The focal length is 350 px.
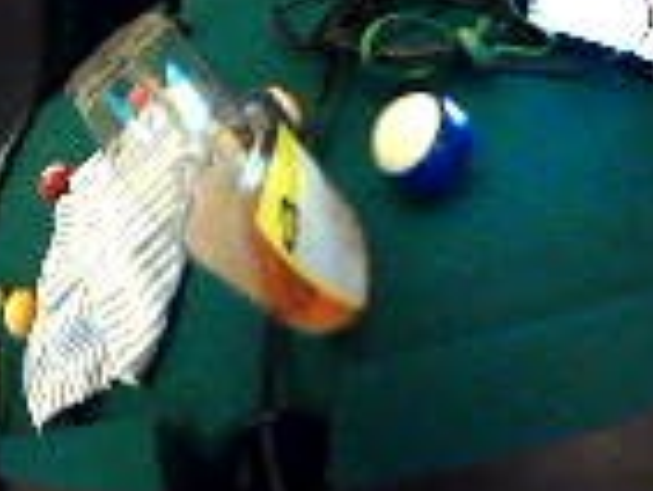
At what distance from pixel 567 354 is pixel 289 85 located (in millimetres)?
320

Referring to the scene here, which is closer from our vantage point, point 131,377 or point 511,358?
point 511,358

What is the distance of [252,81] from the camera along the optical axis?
14.10 inches

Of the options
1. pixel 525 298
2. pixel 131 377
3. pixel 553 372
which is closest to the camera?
pixel 553 372

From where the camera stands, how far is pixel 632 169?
0.17m

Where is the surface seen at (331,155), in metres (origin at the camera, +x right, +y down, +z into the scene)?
(0.002, -0.069, 0.269)

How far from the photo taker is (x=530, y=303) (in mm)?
169

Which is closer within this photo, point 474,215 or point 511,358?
point 511,358

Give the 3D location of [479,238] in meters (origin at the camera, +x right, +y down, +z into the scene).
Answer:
(0.090, -0.006, 0.197)

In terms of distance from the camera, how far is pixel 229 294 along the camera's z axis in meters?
0.25

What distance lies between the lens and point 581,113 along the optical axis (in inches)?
7.99

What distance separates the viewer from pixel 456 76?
0.26 metres

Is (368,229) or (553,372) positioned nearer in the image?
(553,372)

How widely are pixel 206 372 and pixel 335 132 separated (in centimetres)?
20.4

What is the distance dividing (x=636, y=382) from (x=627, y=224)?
4.26 inches

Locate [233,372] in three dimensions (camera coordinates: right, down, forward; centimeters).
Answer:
(-6.4, 8.3, 22.6)

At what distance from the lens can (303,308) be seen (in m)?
0.16

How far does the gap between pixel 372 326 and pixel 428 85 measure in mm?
195

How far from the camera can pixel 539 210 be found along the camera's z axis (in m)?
0.19

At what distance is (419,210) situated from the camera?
0.722 feet

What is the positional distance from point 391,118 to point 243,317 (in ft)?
0.52

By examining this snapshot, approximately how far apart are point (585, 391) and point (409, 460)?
0.08 meters

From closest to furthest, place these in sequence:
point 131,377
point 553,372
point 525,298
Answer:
point 553,372 < point 525,298 < point 131,377
